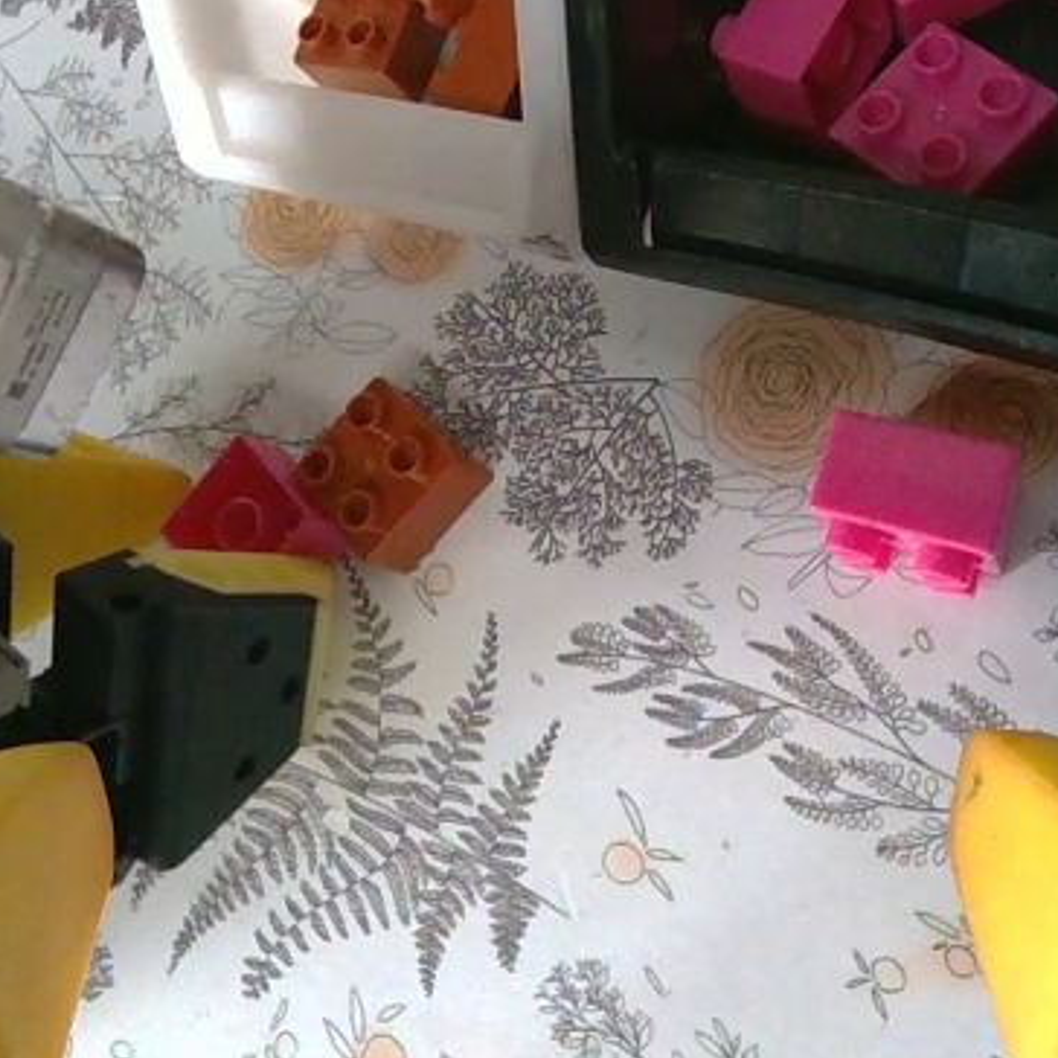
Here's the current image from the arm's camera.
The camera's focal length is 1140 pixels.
If the orange-brown lego located at 382,475 tows the pink lego located at 905,489 behind it, which way is the pair heading in the image, left or right?
(a) left (b) right
a
In a photo editor, should I drag the orange-brown lego located at 382,475 left or right to bring it horizontally closer to the pink lego located at 905,489?
(a) right (b) left
a
